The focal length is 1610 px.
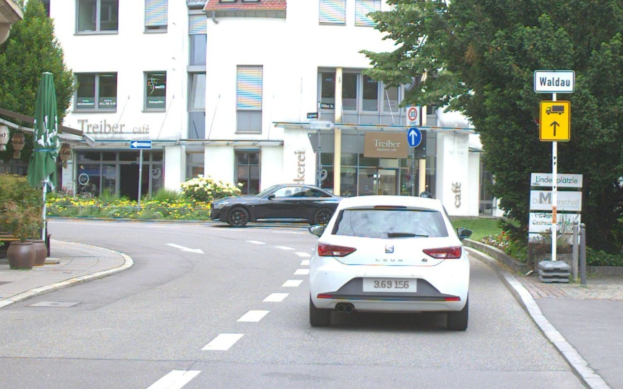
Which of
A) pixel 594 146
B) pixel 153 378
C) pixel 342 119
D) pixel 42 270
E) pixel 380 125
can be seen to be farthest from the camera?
pixel 380 125

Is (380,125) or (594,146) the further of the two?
(380,125)

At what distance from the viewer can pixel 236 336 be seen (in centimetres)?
1649

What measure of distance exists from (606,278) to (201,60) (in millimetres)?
42548

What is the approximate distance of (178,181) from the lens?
216ft

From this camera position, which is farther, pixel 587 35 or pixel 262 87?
pixel 262 87

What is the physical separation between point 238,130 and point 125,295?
140ft

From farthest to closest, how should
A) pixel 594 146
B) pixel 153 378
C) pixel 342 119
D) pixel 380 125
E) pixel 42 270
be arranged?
pixel 380 125
pixel 342 119
pixel 42 270
pixel 594 146
pixel 153 378

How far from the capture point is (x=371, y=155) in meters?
64.9

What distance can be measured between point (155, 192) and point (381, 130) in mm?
10418

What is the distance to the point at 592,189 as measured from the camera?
25.1 meters

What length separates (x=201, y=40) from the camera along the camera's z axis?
217 feet

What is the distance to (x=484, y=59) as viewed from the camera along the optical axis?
27.7m

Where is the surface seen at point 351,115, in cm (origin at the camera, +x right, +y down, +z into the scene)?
(157, -314, 6440)

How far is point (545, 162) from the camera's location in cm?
2597

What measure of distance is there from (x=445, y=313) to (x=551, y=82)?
8402 millimetres

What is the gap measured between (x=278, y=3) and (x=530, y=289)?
42994mm

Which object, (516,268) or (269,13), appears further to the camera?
(269,13)

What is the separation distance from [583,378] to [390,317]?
3332 millimetres

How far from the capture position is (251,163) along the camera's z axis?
64933mm

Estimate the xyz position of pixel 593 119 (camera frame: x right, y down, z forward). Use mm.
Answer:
(4278, -1128, 24441)

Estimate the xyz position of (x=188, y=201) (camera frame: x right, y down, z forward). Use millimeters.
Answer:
(-4303, 243, 56671)

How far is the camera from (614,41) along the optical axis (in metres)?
24.9
